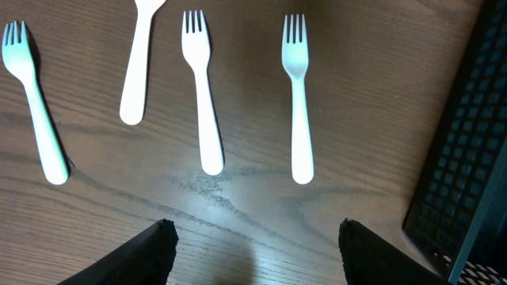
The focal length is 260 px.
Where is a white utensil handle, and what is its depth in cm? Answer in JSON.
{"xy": [302, 141], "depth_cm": 25.9}
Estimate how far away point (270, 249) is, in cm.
27.7
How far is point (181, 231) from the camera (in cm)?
27.3
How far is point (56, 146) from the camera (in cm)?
25.4
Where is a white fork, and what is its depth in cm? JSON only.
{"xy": [17, 55], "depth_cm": 23.6}
